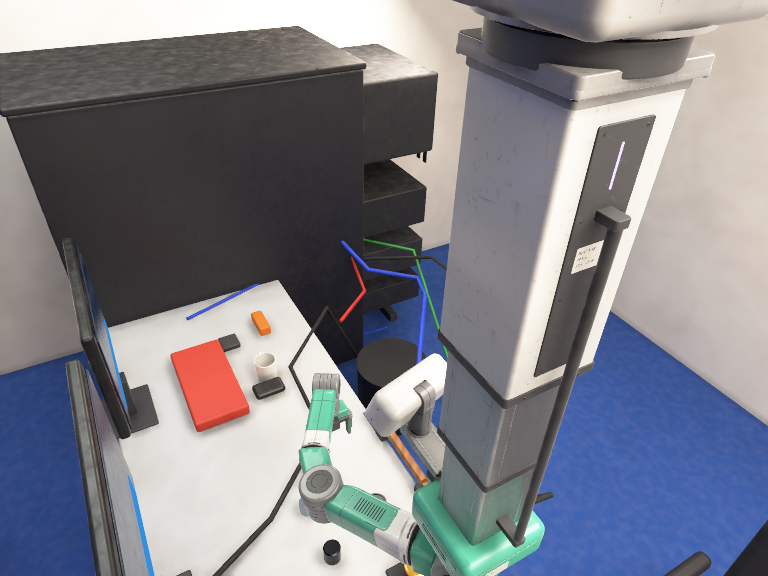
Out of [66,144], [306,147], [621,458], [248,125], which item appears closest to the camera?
[66,144]

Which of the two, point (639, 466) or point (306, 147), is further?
point (639, 466)

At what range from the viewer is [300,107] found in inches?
92.58

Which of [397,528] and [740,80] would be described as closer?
[397,528]

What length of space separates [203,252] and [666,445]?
8.321ft

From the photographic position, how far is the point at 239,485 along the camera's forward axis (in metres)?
1.853

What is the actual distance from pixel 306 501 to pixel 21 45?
2.424m

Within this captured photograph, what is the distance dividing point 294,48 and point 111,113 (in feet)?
2.962

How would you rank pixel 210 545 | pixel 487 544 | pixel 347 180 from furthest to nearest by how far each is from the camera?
pixel 347 180 → pixel 210 545 → pixel 487 544

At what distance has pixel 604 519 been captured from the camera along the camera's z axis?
2586 millimetres

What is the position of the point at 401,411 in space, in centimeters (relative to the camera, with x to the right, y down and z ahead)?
(3.2, 22.8, 102.9)

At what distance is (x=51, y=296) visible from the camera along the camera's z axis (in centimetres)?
312.1

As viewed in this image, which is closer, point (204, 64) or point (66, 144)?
point (66, 144)

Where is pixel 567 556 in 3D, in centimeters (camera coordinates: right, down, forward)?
(80.4, 117.7, 244.2)

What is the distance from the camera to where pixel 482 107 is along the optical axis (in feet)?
1.862

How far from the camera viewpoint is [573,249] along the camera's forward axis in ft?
1.883

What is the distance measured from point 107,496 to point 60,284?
94.57 inches

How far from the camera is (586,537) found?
251.4 centimetres

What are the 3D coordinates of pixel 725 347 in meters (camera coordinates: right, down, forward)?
(1.928, 0.336, 3.145)

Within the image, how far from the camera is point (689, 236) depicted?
3.151 m

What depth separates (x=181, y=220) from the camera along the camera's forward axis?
2.363 metres

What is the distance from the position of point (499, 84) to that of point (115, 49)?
8.078ft

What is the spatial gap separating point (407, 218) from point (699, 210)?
5.251 feet
